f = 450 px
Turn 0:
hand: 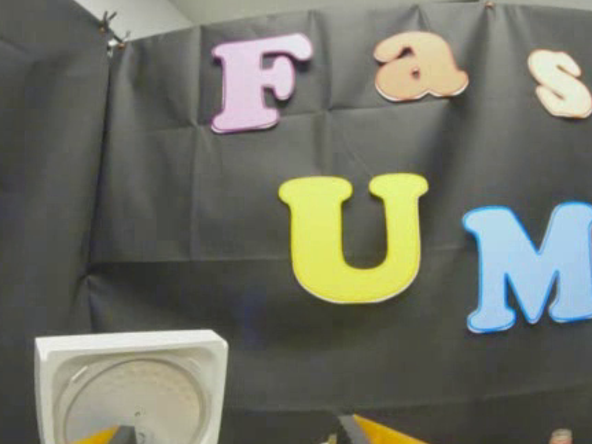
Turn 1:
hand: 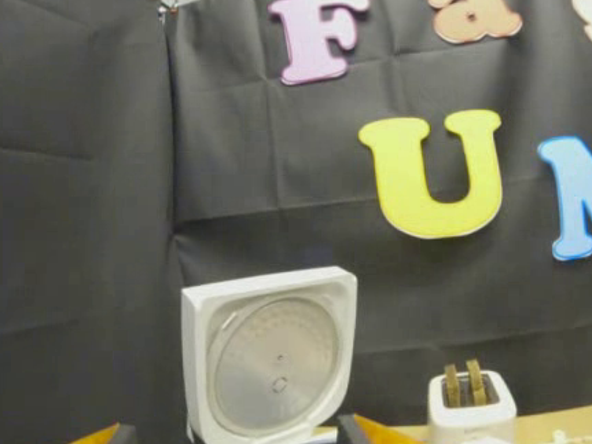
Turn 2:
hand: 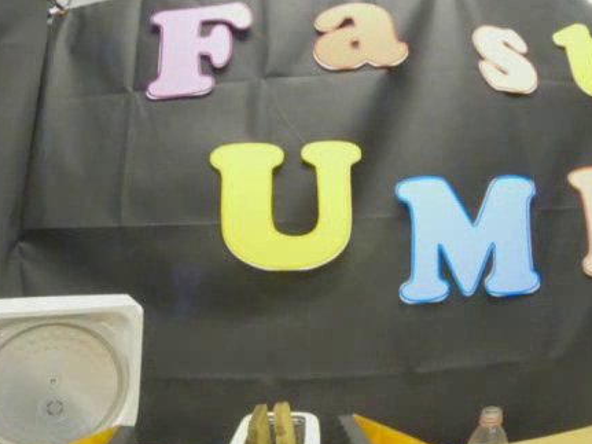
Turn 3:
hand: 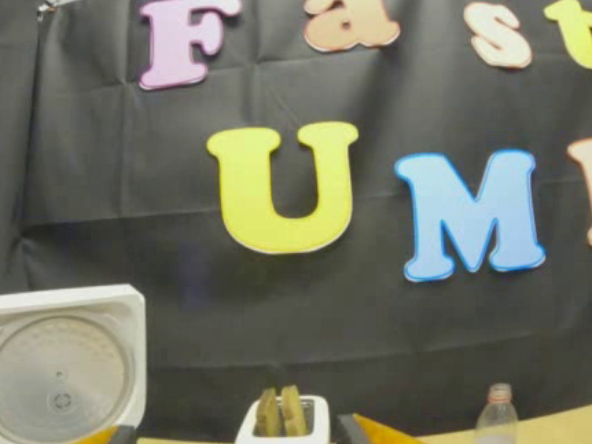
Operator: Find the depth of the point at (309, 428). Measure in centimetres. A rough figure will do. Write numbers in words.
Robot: Sixty centimetres
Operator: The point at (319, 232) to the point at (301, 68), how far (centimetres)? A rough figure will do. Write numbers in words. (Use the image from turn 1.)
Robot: Fifty-three centimetres
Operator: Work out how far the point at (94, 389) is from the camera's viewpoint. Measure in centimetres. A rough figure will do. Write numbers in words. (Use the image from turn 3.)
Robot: Fifty-one centimetres
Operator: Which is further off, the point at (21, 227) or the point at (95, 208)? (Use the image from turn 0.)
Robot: The point at (95, 208)
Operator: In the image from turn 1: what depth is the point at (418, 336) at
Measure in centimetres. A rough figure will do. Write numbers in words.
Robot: Ninety-nine centimetres
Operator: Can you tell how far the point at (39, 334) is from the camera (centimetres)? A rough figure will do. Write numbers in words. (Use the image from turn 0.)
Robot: Ninety centimetres
